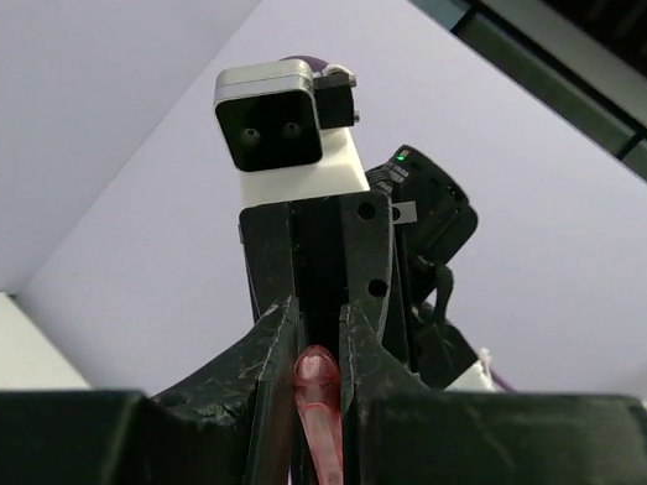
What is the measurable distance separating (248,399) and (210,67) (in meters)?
0.932

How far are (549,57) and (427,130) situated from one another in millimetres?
2761

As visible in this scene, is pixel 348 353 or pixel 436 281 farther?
pixel 436 281

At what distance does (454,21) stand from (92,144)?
9.747ft

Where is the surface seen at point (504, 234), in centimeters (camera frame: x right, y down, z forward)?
(28.5, -1.2, 75.8)

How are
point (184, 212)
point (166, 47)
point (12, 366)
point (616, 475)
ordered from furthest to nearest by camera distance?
point (184, 212) > point (166, 47) > point (12, 366) > point (616, 475)

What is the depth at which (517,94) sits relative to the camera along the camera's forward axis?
0.775 m

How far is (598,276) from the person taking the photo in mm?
724

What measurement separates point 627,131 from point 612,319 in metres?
2.713

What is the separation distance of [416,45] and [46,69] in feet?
1.825

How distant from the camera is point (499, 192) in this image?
30.19 inches

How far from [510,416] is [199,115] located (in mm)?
947

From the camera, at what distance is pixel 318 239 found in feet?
0.645

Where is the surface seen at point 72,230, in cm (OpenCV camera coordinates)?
(-47.4, -2.2, 93.0)

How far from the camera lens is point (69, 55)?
26.54 inches

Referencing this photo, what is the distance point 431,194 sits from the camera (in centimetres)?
28.2

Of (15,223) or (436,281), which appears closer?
(436,281)

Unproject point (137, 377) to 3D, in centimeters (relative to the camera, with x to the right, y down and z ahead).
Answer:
(-33.8, 24.7, 88.4)

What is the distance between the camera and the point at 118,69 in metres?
0.756

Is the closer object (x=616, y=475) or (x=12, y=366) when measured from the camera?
(x=616, y=475)

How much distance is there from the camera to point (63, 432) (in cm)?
3.2

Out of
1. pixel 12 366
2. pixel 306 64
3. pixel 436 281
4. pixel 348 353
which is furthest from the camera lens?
pixel 12 366

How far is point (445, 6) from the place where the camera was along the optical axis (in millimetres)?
3211
